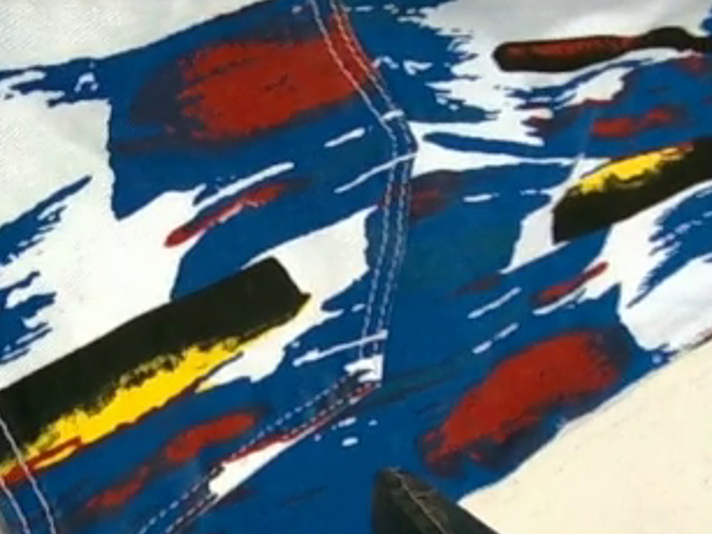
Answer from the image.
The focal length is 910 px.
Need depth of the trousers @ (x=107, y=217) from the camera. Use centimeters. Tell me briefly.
Approximately 22.2 centimetres.

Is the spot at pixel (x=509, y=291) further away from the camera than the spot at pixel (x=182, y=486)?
Yes.

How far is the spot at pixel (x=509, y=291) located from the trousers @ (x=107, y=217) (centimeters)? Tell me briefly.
They're about 16.8 centimetres apart.

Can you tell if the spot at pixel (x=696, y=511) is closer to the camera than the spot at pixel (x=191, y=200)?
No.

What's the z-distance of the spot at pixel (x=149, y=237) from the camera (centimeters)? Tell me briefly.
Roughly 23.1 centimetres.

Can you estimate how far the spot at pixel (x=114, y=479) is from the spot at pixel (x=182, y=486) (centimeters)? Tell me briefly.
Looks like 2.1 centimetres.

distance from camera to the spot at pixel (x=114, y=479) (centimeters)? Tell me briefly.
About 22.2 centimetres from the camera.

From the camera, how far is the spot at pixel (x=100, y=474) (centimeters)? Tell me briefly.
Its depth is about 21.9 centimetres.

